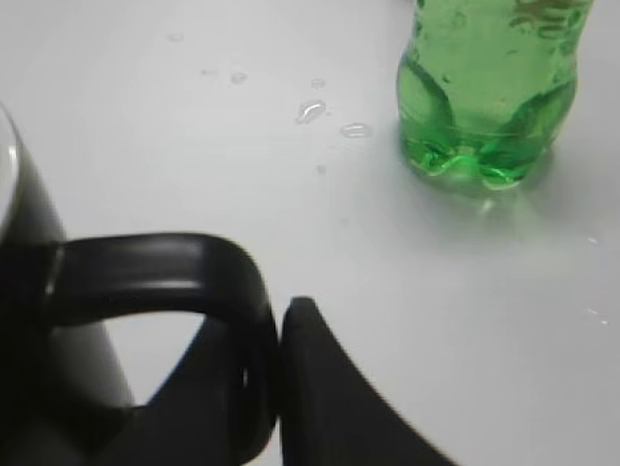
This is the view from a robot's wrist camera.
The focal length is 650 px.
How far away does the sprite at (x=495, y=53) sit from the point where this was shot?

210mm

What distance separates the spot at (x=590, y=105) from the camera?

279mm

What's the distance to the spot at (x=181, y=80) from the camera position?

311mm

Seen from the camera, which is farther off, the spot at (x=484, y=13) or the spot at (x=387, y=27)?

the spot at (x=387, y=27)

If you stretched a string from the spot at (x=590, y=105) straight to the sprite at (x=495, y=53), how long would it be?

89mm

